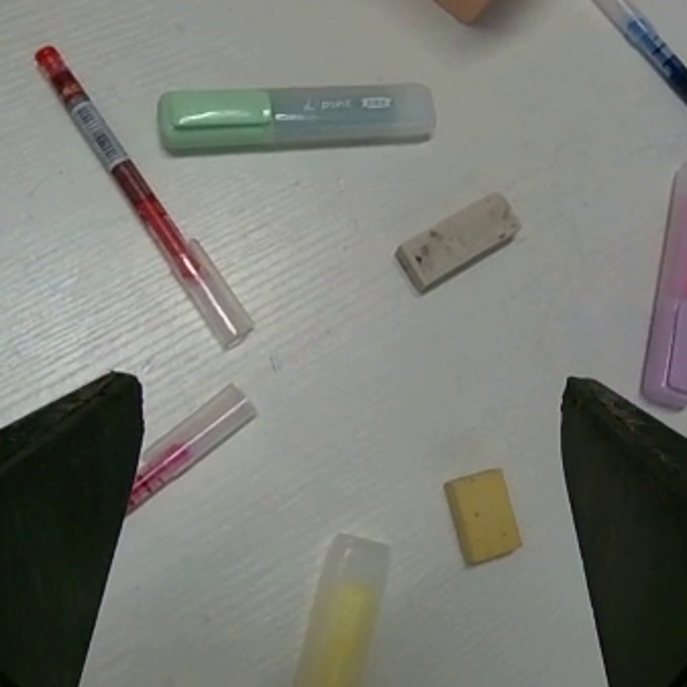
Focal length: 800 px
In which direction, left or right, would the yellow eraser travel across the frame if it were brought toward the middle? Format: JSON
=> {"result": "left"}
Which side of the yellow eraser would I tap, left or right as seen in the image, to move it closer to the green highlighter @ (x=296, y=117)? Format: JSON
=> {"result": "right"}
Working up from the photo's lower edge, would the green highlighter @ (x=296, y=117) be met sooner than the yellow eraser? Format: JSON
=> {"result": "no"}
